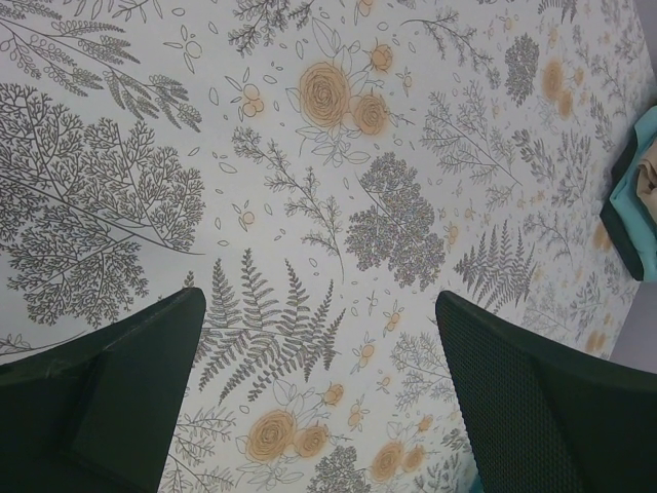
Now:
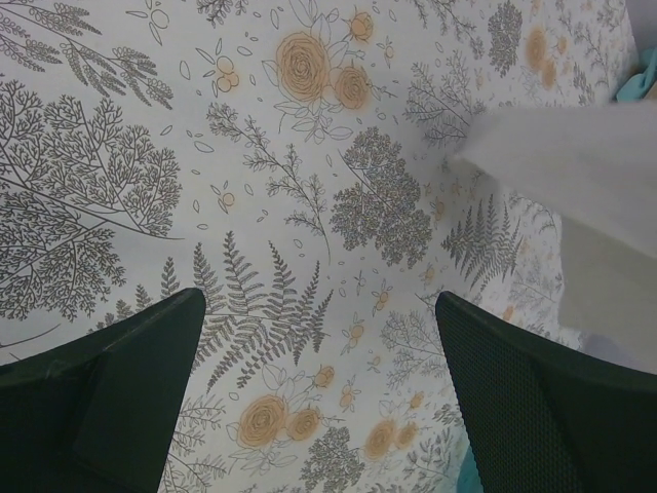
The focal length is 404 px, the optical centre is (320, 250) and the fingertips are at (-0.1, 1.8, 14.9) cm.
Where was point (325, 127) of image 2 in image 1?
[343, 151]
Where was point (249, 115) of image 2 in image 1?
[272, 139]
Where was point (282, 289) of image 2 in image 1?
[296, 306]
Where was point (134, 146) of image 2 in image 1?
[164, 165]
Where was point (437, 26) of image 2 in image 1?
[455, 57]
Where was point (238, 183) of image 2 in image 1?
[258, 202]
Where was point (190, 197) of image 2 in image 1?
[212, 215]
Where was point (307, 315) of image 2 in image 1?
[319, 333]
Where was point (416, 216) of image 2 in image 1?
[429, 239]
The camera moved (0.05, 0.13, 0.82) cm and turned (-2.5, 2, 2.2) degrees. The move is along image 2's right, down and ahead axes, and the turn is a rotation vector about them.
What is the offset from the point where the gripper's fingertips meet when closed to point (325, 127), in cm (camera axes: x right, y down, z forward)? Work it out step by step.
Same point in image 1: (343, 151)
Lens distortion: small
Corrected for the turn = (343, 151) rotated by (2.5, -2, -2.2) degrees = (325, 132)
Shift in y = 132 - 127 = 5 px, too small to triangulate
Estimated depth ~ 26.2 cm
Right of the camera = (x - centre x) * depth / focal length = (325 - 320) * 26.2 / 404 = 0.3 cm
Down from the camera = (y - centre y) * depth / focal length = (127 - 250) * 26.2 / 404 = -8.0 cm
From the fingertips = (right, down, depth) - fingertips = (0.3, -8.0, 26.2) - (-0.1, 1.8, 14.9) = (0.4, -9.8, 11.3) cm
Would the fingertips close on that exact spot? no
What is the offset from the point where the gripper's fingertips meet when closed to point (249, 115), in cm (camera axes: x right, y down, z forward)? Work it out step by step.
Same point in image 1: (272, 139)
Lens distortion: small
Corrected for the turn = (272, 139) rotated by (2.5, -2, -2.2) degrees = (252, 121)
Shift in y = 121 - 115 = 6 px, too small to triangulate
Estimated depth ~ 22.8 cm
Right of the camera = (x - centre x) * depth / focal length = (249 - 320) * 22.8 / 404 = -4.0 cm
Down from the camera = (y - centre y) * depth / focal length = (115 - 250) * 22.8 / 404 = -7.6 cm
From the fingertips = (right, down, depth) - fingertips = (-4.0, -7.6, 22.8) - (-0.1, 1.8, 14.9) = (-3.9, -9.4, 7.9) cm
Would the fingertips close on that exact spot? no
